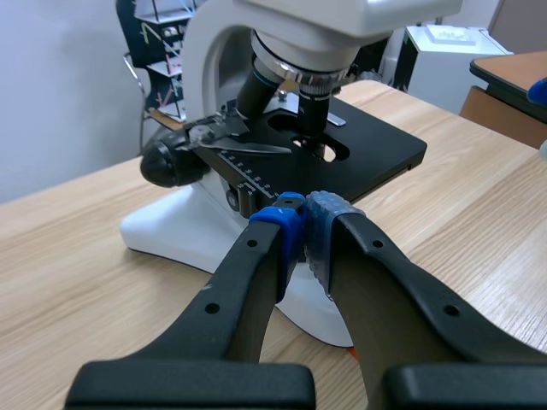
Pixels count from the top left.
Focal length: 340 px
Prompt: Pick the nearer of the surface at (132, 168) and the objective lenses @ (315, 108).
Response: The objective lenses @ (315, 108)

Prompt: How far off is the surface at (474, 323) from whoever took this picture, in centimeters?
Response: 6.5 centimeters

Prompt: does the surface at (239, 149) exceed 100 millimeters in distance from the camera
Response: Yes

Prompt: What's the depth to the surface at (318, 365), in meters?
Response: 0.315 meters

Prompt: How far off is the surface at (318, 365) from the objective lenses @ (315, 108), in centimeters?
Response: 23.2 centimeters

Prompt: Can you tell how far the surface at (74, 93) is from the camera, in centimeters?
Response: 125.4 centimeters

